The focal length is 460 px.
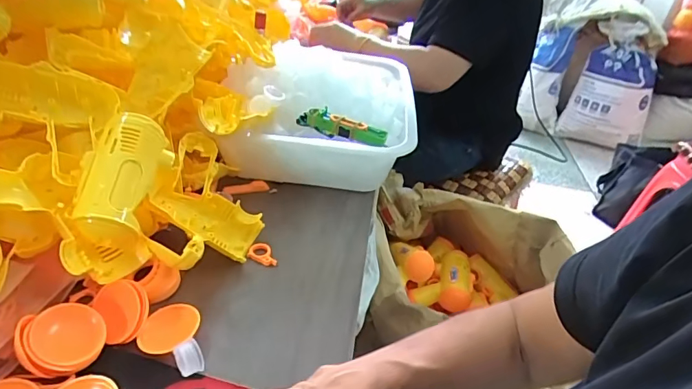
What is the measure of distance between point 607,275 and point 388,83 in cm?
57.1

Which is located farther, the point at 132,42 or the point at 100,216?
the point at 132,42

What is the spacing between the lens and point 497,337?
0.364m

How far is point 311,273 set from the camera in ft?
1.681

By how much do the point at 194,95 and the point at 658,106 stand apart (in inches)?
101.76

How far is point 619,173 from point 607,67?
2.081 feet

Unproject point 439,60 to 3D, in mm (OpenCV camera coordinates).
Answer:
(180, -258, 880)

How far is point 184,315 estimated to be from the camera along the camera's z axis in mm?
433

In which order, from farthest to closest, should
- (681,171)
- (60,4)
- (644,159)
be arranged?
(644,159) > (681,171) > (60,4)

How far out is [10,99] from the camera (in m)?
0.450

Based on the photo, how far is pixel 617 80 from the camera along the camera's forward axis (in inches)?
84.49

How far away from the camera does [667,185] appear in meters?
1.488

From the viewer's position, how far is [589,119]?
7.289 ft

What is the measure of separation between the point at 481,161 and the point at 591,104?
137.2 cm

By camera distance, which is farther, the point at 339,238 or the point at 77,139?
the point at 339,238

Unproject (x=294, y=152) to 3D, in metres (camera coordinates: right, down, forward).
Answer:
(-0.067, -0.054, 0.584)

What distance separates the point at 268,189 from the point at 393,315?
0.274 m

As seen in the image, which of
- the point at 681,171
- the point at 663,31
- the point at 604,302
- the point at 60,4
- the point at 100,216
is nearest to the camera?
the point at 604,302

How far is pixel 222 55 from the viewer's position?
650 millimetres

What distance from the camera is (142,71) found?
0.530 m

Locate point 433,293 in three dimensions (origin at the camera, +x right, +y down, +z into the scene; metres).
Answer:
(0.159, 0.182, 0.832)

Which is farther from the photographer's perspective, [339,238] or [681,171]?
[681,171]

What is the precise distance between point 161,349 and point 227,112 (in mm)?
306
